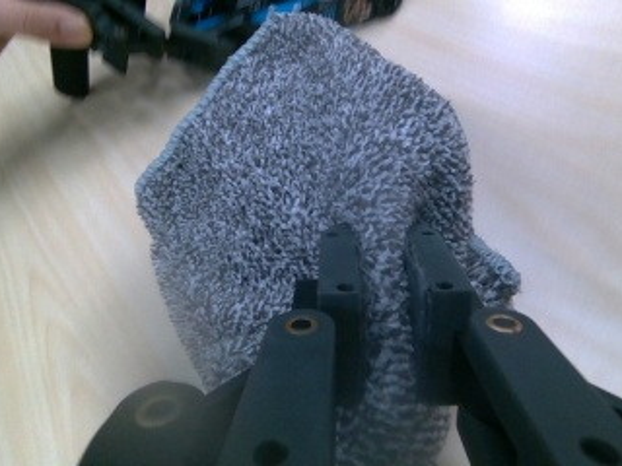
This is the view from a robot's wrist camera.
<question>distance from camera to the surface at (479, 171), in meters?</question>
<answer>0.178 meters</answer>
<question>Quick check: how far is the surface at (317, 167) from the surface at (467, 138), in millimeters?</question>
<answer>99 millimeters</answer>
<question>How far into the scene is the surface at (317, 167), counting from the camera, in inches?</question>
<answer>4.8 inches</answer>
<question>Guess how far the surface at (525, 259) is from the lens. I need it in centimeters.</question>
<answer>15.1 centimeters</answer>
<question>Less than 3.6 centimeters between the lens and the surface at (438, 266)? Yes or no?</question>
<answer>no</answer>
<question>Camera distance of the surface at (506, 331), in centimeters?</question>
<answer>6.8 centimeters</answer>
